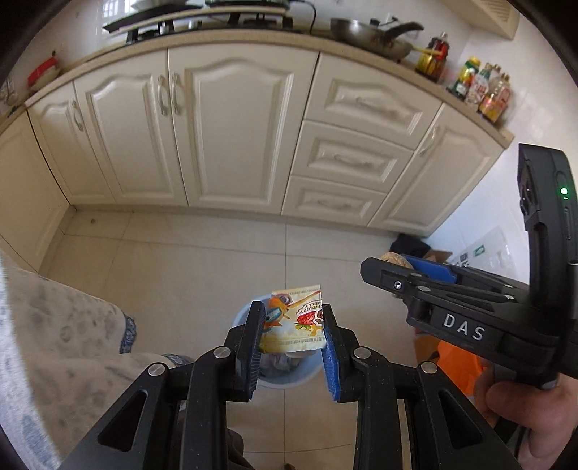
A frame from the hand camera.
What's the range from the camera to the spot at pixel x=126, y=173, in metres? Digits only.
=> 0.752
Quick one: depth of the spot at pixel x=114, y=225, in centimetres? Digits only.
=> 88.3
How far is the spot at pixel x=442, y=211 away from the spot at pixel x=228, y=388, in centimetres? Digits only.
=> 121.6
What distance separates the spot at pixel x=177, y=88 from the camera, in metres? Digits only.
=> 0.487
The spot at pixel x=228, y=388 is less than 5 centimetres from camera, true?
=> no
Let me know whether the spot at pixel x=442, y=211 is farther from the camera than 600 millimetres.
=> yes
